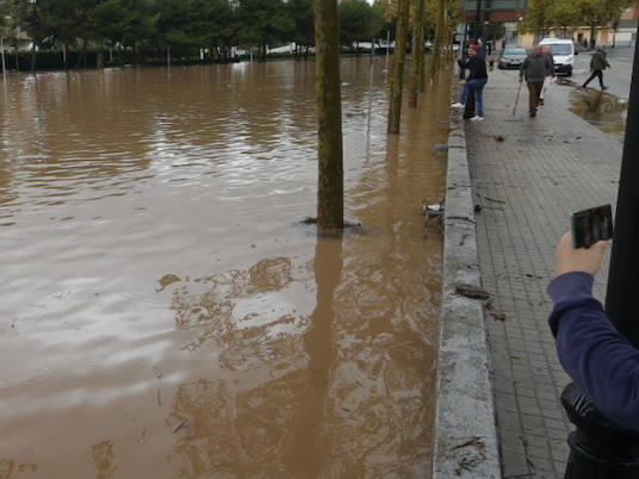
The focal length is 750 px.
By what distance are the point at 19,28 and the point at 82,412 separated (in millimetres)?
60085

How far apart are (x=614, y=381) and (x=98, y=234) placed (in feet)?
23.8

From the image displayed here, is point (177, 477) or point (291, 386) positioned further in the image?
point (291, 386)

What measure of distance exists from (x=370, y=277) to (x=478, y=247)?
1.67 m

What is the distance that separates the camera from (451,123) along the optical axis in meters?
19.7

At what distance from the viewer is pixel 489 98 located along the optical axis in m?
30.4

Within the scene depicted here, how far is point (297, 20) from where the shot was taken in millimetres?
78204

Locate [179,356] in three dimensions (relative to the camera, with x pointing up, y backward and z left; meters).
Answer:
(-0.84, -5.29, 1.01)

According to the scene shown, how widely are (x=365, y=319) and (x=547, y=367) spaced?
53.0 inches

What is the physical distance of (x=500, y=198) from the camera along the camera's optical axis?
11.0 meters

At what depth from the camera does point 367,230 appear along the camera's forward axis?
8.89 m

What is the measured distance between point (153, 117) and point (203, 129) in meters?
3.60

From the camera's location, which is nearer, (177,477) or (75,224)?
(177,477)

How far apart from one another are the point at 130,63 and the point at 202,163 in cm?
6117

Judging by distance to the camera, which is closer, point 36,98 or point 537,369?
point 537,369

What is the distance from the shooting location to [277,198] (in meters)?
10.5

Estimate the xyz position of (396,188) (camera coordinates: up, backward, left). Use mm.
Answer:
(733, -11321, -991)

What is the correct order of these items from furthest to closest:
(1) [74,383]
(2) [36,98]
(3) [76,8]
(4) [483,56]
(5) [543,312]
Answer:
(3) [76,8] → (2) [36,98] → (4) [483,56] → (5) [543,312] → (1) [74,383]

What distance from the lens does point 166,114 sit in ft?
73.6

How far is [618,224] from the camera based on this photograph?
243 cm

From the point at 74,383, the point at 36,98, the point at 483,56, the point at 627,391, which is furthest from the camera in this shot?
the point at 36,98

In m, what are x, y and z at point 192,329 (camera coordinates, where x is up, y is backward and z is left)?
(-0.70, -5.77, 1.00)

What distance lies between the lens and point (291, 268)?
7366 millimetres
